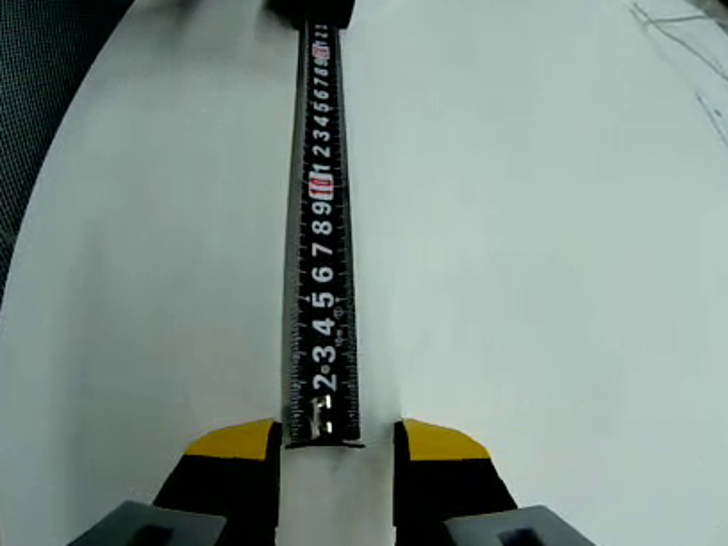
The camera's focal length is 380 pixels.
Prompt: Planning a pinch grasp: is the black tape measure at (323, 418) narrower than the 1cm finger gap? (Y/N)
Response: N

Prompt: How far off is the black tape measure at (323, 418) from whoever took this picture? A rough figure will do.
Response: Approx. 12cm

